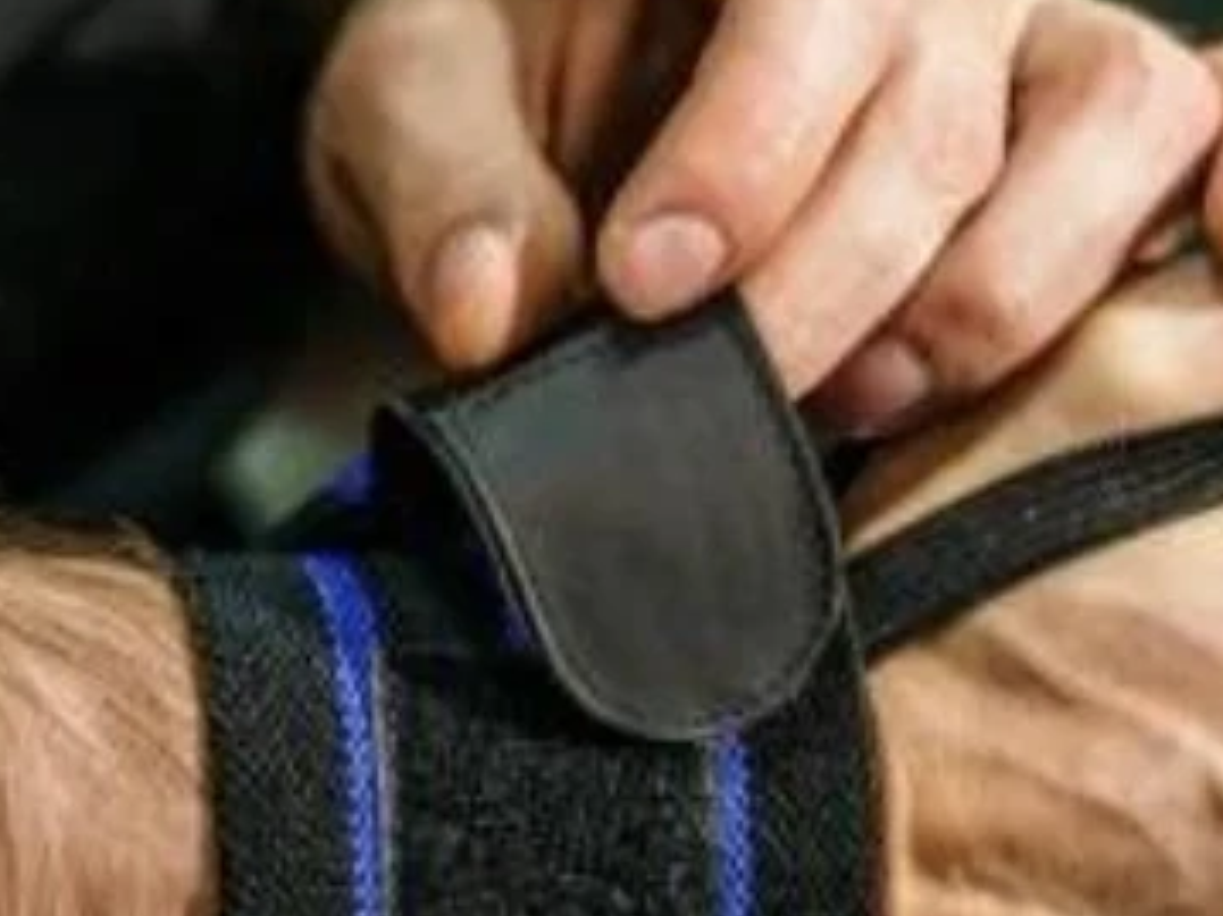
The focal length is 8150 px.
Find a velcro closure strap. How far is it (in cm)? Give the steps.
Location: (642, 519)
Edges: (502, 372), (802, 689)
Apparent size = sqrt((802 - 502)**2 + (689 - 372)**2) = 436 px
Real size ~ 4.9 cm
Depth = focal length * real size / apparent size = 8150 * 4.9 / 436 = 91.6 cm
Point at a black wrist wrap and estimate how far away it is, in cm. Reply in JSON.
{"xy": [567, 774], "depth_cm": 90.3}
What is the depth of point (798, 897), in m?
0.912
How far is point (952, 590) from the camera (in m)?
0.934
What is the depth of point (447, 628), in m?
0.911
